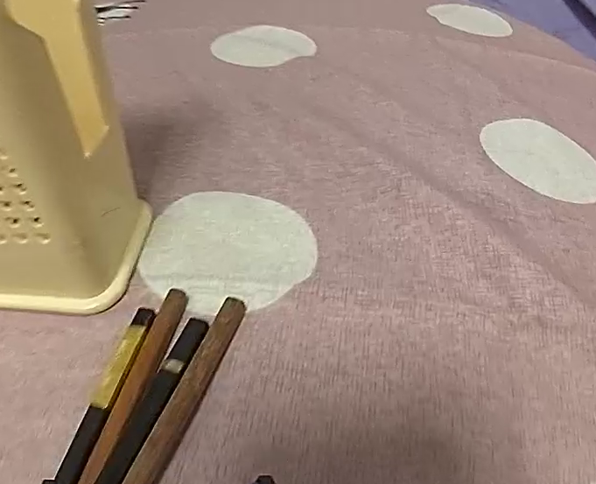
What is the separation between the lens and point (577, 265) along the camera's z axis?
0.671 feet

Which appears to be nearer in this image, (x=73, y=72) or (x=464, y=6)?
(x=73, y=72)

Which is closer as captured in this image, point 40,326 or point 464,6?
point 40,326

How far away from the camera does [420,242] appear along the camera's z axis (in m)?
0.211

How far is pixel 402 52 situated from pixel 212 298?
238 millimetres

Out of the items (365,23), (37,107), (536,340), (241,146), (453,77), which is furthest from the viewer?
(365,23)

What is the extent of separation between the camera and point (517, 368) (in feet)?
0.556

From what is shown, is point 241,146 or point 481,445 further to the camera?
point 241,146

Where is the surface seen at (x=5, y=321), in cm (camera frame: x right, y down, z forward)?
(-11.2, 2.8, 18.4)

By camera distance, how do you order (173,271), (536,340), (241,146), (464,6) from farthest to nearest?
(464,6) → (241,146) → (173,271) → (536,340)

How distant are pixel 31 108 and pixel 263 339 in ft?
0.338

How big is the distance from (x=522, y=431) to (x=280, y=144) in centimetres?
16.8

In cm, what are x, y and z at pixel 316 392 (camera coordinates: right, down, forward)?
(0.6, 4.6, 16.2)

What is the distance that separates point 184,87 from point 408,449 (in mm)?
243

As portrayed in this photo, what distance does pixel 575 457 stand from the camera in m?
0.145

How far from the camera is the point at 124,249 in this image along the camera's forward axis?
0.200m

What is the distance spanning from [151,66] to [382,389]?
0.266 meters

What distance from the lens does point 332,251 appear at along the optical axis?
0.206 meters

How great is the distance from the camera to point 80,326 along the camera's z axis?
0.596 ft

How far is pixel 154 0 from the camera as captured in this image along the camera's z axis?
45.7 cm

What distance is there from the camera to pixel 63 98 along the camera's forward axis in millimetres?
143

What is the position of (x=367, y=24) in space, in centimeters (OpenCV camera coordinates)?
(5.9, -16.4, 38.2)

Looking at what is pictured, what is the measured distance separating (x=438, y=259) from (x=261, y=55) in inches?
7.88
